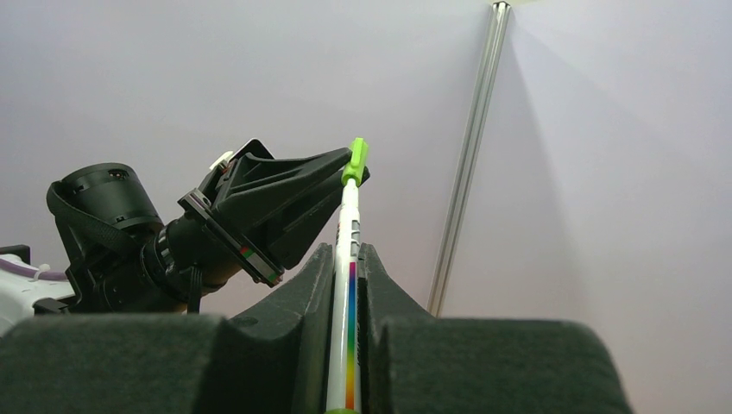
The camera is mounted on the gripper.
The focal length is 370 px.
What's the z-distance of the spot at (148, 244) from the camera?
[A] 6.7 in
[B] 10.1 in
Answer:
B
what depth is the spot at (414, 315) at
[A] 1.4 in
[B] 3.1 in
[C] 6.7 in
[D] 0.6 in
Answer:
B
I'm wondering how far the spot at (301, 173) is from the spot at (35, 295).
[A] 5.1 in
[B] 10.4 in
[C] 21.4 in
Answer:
B
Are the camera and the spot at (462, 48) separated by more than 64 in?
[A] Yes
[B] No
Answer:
B
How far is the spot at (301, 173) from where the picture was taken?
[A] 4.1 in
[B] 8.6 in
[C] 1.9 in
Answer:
B
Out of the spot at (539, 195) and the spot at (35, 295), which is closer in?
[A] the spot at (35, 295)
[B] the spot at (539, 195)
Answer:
A
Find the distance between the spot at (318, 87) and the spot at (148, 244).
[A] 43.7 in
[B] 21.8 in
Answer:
B
